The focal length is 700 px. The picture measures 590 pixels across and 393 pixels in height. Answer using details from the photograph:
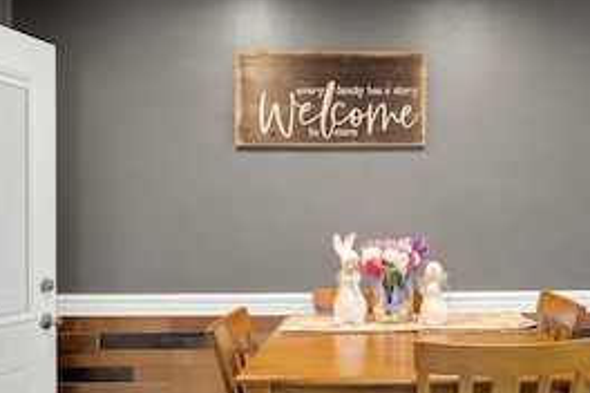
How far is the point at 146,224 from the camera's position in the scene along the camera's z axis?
9.75ft

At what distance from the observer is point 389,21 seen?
2.91 m

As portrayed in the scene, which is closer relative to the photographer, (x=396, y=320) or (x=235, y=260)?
(x=396, y=320)

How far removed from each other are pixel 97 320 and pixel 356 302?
1142mm

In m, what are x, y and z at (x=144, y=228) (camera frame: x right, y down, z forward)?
(-0.61, 0.14, 2.97)

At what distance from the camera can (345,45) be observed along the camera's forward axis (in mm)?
2921

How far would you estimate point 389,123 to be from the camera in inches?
113

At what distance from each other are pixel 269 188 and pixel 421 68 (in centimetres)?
80

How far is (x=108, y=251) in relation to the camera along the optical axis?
9.76 ft

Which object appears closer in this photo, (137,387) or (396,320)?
(396,320)

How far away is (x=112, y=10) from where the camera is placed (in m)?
3.02

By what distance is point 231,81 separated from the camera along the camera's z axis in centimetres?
297

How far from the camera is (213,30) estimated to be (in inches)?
117

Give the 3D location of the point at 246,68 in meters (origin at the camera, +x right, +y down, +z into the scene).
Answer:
(-0.19, -0.52, 2.95)

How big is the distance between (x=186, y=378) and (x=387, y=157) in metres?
1.23

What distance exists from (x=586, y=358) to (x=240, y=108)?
1818 millimetres

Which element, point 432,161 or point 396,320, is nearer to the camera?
point 396,320

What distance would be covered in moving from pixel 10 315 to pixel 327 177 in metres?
1.28

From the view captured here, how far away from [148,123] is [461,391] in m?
1.90

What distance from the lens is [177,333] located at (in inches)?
115

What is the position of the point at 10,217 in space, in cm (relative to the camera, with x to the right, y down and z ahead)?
(-100, 8, 263)
